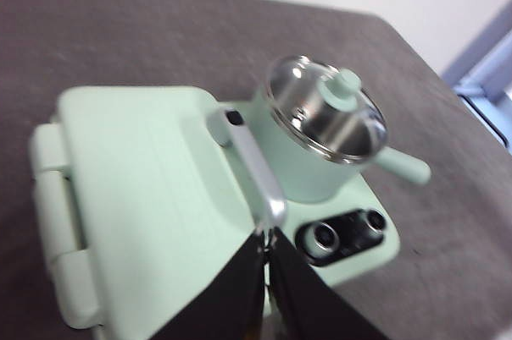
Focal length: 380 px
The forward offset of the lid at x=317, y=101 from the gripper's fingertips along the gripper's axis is 30.4 cm.
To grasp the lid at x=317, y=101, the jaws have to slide right.
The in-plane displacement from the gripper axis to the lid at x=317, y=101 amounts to 5.4 cm to the right and 2.7 cm down.
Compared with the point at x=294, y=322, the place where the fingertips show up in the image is higher.
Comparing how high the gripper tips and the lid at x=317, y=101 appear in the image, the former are lower.
